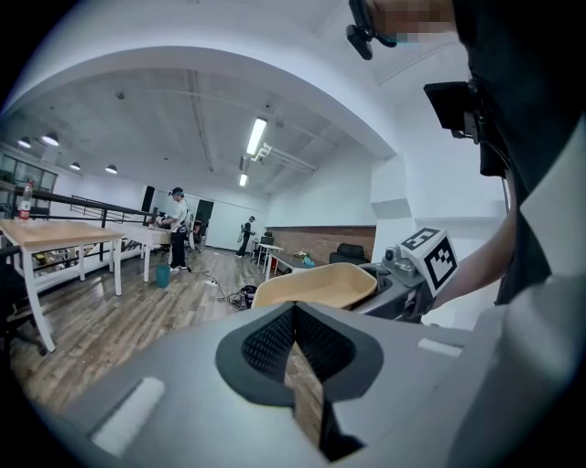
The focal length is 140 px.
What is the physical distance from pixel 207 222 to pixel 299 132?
5.070 metres

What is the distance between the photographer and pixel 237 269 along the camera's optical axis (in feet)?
11.456

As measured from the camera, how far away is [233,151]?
366.5 centimetres

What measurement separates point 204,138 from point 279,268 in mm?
4337

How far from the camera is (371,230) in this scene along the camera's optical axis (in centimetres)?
169.1

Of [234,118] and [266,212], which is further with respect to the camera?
[266,212]

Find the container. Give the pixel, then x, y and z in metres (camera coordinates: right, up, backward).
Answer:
(315, 285), at (0.041, -0.092, -0.233)

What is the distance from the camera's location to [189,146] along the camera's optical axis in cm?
347.2

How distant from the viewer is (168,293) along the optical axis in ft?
4.696

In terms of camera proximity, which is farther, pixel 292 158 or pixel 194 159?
pixel 194 159

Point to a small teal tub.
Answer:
[163, 275]

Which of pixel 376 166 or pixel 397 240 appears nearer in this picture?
pixel 397 240

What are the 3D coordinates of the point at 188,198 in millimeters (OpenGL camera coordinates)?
(-4234, 1424, -4789)

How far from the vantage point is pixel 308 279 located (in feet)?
0.773

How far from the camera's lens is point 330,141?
2.361m

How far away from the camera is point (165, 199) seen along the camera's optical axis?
4722 millimetres

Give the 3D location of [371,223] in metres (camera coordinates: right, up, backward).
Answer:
(0.986, 0.125, -1.576)

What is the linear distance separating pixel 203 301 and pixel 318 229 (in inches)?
92.07

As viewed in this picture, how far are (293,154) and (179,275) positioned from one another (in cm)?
365.4
